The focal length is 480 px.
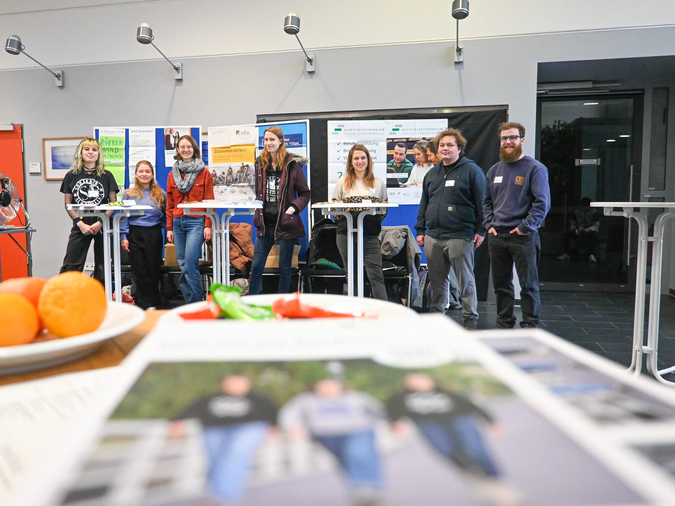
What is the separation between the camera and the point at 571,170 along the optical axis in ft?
19.8

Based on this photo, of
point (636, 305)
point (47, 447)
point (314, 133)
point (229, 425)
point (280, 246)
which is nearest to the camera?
point (229, 425)

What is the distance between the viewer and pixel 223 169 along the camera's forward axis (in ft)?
17.8

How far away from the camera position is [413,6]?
518 centimetres

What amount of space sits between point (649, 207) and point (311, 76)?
3584 millimetres

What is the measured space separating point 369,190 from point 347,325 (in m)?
3.82

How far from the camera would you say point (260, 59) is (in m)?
5.38

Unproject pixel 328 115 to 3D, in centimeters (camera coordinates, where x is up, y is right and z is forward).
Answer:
(152, -10, 529)

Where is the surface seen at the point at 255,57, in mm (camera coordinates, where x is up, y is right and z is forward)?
(2210, -935, 5390)

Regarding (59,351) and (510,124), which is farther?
(510,124)

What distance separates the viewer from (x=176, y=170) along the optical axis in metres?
4.31

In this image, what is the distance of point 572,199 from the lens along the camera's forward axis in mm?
6056

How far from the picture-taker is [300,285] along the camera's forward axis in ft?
15.7

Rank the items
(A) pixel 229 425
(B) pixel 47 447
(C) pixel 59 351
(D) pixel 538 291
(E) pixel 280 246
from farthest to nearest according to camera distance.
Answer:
(E) pixel 280 246, (D) pixel 538 291, (C) pixel 59 351, (B) pixel 47 447, (A) pixel 229 425

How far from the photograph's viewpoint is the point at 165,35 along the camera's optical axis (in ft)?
18.2

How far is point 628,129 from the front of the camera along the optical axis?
19.6 feet

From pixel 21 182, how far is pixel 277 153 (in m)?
3.65

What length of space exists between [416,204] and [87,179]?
130 inches

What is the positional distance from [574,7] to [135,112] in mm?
4889

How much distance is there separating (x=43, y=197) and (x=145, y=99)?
176 centimetres

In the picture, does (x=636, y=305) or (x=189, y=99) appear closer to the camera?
(x=636, y=305)

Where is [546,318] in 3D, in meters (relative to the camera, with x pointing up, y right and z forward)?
(-0.60, 1.91, 4.54)
